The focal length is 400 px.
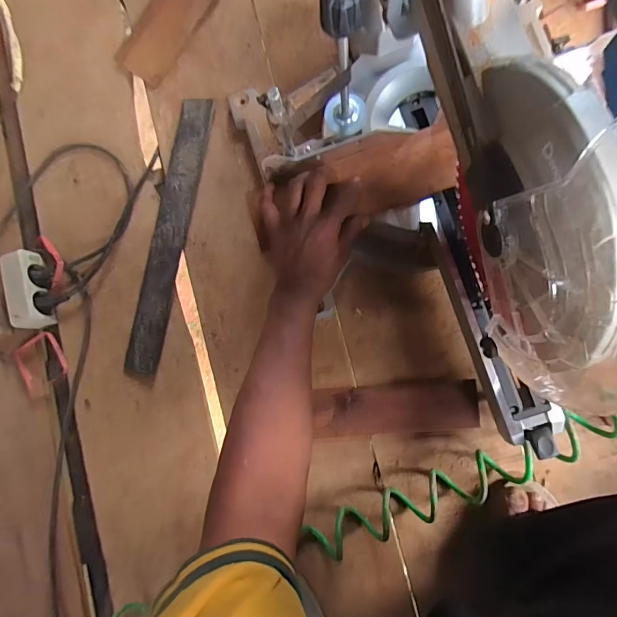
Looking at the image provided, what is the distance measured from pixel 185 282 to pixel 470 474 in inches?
18.64

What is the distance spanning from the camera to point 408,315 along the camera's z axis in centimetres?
55.3

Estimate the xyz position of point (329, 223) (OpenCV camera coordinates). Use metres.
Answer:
(0.025, -0.092, 0.462)

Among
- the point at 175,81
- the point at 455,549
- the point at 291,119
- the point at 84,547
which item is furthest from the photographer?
the point at 175,81

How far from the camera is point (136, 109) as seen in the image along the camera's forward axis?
645 millimetres

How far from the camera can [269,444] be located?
1.141 feet

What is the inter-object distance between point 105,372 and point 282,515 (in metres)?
0.38

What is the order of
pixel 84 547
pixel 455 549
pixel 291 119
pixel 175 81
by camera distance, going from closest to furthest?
pixel 291 119
pixel 455 549
pixel 84 547
pixel 175 81

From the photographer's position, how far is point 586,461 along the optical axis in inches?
19.71

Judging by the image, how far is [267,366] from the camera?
0.40m

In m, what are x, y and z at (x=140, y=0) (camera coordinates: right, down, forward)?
(-0.255, -0.464, 0.665)

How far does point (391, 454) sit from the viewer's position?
526 mm

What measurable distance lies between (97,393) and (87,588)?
279 mm

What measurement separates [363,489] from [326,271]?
0.30 m

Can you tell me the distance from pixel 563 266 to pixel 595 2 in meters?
0.55

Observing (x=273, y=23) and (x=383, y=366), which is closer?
(x=383, y=366)

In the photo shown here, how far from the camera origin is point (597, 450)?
501 millimetres

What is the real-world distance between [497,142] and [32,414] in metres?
0.66

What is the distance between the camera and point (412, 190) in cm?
50.1

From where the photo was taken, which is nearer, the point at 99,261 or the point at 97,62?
the point at 99,261

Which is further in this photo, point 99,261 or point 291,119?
point 99,261

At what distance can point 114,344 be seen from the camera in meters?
0.60

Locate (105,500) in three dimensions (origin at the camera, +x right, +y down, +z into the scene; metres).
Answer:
(-0.283, 0.272, 0.550)
